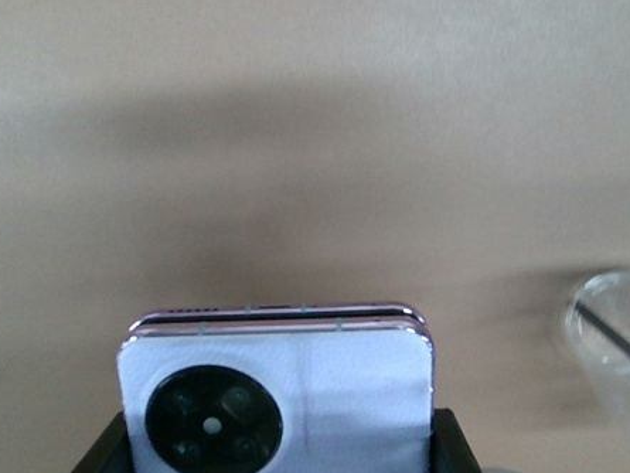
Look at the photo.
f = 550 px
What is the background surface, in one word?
Tabletop
closer to camera: the spot at pixel column 96, row 47 or the phone @ column 279, row 429? Reply in plain English.
Should be the phone @ column 279, row 429.
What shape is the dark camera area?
The dark camera area is round.
How far is the phone @ column 279, row 429 away from the spot at pixel column 101, row 368? No need to be exact. Reply in plain English.
Roughly 244 mm.
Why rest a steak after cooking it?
Resting lets the juices settle, so less runs out when the steak is cut.
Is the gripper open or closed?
Closed around an object
